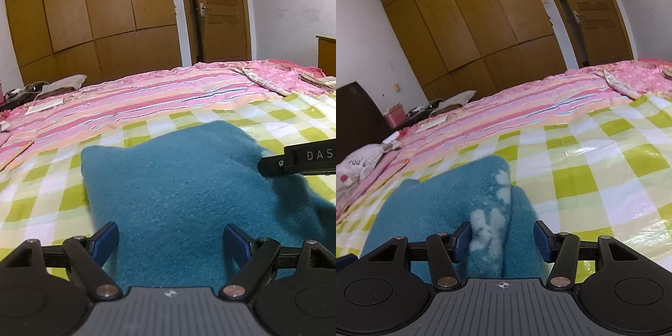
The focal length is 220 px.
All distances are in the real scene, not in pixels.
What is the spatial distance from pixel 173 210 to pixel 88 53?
213.4 centimetres

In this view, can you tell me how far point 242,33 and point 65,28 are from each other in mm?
2192

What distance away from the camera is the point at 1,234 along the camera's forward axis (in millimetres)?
247

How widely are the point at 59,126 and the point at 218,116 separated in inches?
19.09

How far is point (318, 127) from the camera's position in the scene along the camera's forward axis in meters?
0.37

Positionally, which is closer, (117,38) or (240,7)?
(117,38)

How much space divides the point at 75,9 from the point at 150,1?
0.72 meters

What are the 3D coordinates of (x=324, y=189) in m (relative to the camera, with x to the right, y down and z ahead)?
(0.220, 0.027, 0.245)

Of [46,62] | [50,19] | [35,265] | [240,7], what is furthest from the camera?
[240,7]

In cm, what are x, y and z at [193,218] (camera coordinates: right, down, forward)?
(1.8, 3.6, 15.1)

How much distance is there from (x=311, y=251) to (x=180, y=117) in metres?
0.44

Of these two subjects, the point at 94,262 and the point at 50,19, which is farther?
the point at 50,19

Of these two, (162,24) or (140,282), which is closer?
(140,282)

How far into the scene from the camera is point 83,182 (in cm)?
33.8

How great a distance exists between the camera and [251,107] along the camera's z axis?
497 mm

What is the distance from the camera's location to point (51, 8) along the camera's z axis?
1.41 meters

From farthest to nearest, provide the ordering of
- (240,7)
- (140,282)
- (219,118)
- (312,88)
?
(240,7), (312,88), (219,118), (140,282)

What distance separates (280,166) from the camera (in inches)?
6.62

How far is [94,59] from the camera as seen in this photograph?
6.035 feet

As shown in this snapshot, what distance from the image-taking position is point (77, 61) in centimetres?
180.0

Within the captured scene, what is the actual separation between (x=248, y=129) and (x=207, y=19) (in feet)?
8.00

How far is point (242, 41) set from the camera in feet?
8.09

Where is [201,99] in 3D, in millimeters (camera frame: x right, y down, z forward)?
(97, -201, 605)
